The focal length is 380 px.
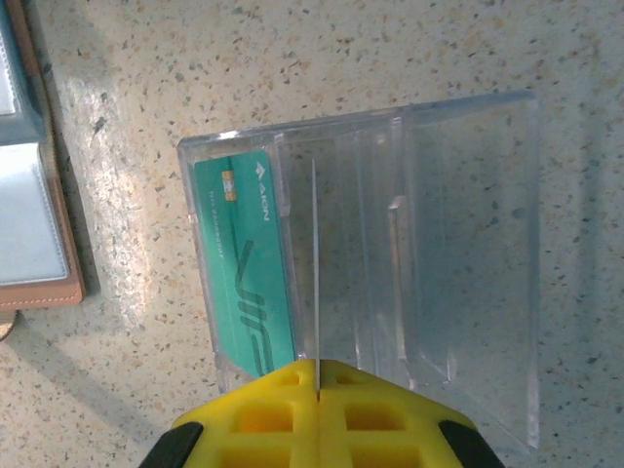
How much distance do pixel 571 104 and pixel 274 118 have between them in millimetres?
118

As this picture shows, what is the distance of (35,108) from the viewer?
6.32 inches

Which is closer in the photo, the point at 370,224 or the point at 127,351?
the point at 370,224

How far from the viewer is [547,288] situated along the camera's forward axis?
0.164 m

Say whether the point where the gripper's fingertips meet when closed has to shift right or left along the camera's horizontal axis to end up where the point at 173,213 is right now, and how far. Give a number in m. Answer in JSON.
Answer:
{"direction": "left", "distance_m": 0.064}

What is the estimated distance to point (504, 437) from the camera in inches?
7.05

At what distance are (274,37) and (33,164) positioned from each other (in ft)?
0.377

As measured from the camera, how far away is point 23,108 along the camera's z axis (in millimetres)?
156

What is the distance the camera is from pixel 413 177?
0.519 ft

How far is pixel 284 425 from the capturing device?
71 mm

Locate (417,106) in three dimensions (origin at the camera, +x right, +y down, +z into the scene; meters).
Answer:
(0.042, -0.053, 0.153)

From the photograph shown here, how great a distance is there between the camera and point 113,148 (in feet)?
0.546

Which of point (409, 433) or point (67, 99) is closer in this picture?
point (409, 433)

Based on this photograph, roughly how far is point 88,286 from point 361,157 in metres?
0.141

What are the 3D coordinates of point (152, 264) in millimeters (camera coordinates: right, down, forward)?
(-74, 12, 176)

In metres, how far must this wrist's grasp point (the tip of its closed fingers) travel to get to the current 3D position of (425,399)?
0.030

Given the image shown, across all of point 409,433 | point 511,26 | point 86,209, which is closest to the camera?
point 409,433

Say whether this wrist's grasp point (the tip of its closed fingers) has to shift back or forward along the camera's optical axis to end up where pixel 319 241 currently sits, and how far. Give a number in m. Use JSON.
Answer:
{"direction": "forward", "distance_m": 0.071}

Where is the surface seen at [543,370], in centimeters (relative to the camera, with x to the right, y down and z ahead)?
(10.4, 6.0, 17.1)

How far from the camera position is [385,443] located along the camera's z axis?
5.7cm

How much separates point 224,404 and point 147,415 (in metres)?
0.153

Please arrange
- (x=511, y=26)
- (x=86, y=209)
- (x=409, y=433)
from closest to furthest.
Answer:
(x=409, y=433) < (x=511, y=26) < (x=86, y=209)

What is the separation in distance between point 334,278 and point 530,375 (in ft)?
0.329

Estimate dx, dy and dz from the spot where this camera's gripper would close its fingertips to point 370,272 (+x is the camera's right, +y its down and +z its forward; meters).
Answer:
(0.023, -0.020, 0.072)

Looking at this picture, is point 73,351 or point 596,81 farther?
point 73,351

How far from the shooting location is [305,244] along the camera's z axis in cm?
16.6

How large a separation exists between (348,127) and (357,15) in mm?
43
